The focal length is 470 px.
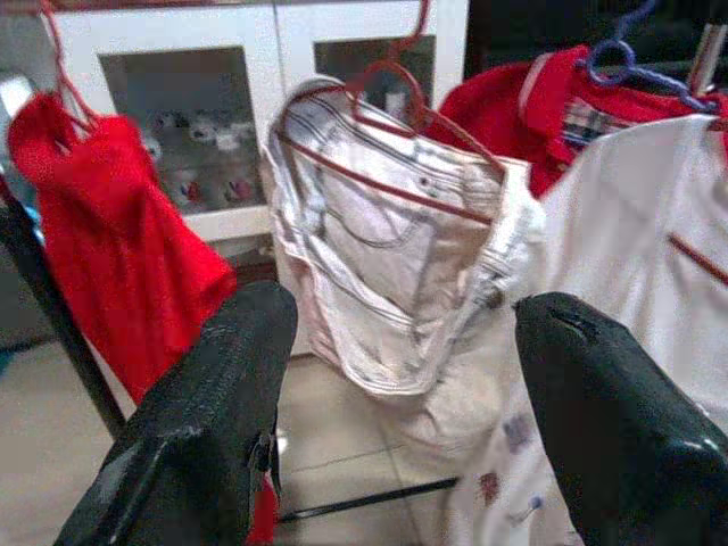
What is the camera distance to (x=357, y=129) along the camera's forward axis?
480 millimetres

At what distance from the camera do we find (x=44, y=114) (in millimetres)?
439

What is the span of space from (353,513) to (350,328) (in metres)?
0.551

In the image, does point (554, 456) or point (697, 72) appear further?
point (697, 72)

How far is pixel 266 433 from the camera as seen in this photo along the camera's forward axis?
8.2 centimetres

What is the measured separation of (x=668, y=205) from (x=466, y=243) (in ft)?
0.581

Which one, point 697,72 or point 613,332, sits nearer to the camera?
point 613,332

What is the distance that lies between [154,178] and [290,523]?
2.569 feet

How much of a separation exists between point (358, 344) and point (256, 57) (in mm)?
572

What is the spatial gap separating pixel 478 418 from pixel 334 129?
360 mm

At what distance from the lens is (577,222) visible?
1.326 ft

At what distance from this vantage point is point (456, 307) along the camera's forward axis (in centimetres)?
42.3

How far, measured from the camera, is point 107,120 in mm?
343

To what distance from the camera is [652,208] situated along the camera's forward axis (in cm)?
34.7

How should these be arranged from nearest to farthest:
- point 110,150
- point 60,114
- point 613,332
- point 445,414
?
1. point 613,332
2. point 110,150
3. point 60,114
4. point 445,414

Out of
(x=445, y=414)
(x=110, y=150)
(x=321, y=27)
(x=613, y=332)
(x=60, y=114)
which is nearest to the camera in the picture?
(x=613, y=332)

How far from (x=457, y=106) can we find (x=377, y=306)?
10.33 inches

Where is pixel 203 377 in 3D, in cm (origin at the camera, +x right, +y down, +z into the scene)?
(-2.4, 1.5, 6.6)

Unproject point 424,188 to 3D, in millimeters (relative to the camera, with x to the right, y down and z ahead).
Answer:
(56, -84, 458)

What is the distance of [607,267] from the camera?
1.256ft

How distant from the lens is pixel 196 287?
35.7 centimetres

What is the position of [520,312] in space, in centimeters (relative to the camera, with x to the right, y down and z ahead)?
(3.4, 0.9, 10.2)

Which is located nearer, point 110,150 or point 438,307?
point 110,150
